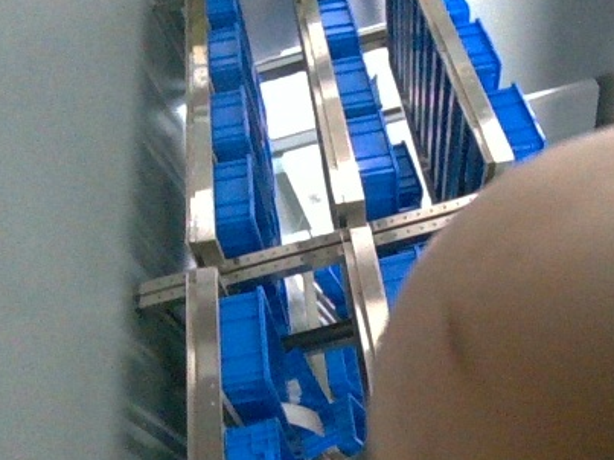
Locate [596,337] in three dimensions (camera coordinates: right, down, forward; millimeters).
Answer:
(29, 11, 57)

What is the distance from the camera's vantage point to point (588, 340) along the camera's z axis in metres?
0.057

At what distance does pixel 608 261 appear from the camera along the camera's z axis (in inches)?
2.36

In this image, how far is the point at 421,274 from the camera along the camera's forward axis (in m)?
0.079

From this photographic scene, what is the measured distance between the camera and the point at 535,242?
6.6cm

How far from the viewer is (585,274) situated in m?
0.060

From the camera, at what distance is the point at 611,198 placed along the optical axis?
0.210 ft

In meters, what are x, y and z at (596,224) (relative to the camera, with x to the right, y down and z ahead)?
(0.031, -0.001, 0.063)

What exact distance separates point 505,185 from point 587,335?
25 millimetres

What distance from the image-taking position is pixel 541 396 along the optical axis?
2.30 inches

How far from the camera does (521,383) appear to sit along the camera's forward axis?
0.060 meters

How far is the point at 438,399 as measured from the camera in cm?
6.8

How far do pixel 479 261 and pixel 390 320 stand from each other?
0.64 inches

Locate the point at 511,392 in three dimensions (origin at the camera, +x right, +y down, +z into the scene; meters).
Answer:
(0.021, 0.017, 0.060)
